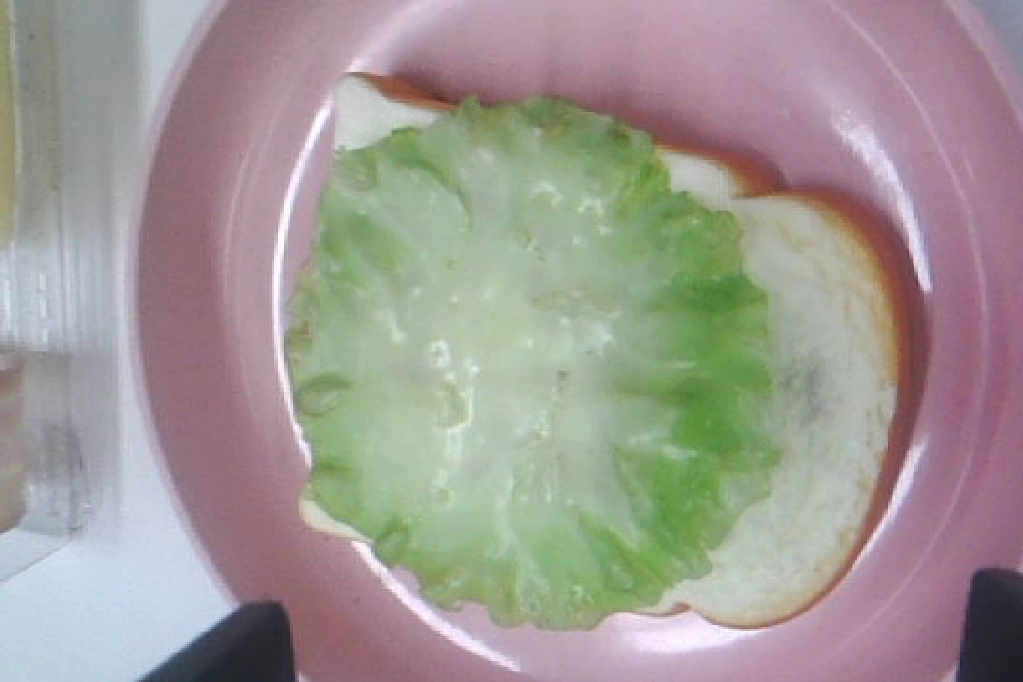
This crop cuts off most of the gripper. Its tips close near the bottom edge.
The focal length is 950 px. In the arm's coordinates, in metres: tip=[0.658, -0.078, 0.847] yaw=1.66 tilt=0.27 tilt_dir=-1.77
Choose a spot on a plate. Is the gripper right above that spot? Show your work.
Plate: at (873, 90)
Going straight down, the gripper lands at: (700, 459)
Error right in the image ≈ 0.028 m
Error up in the image ≈ 0.072 m
Image right, in the arm's axes = (cos(yaw), sin(yaw)) = (cos(1.66), sin(1.66)) = (-0.089, 0.996)
Image up, in the arm's axes = (-sin(yaw), cos(yaw)) = (-0.996, -0.089)
Move = error right × image right + error up × image up = 0.028 × (-0.089, 0.996) + 0.072 × (-0.996, -0.089) = (-0.074, 0.021) m
New position = tip + move = (0.658, -0.078) + (-0.074, 0.021) = (0.584, -0.057) m
Distance to move = √((-0.074)² + 0.021²) = 0.077 m
Lined up (within 0.02 m)? 0.077 ≥ 0.02, so no
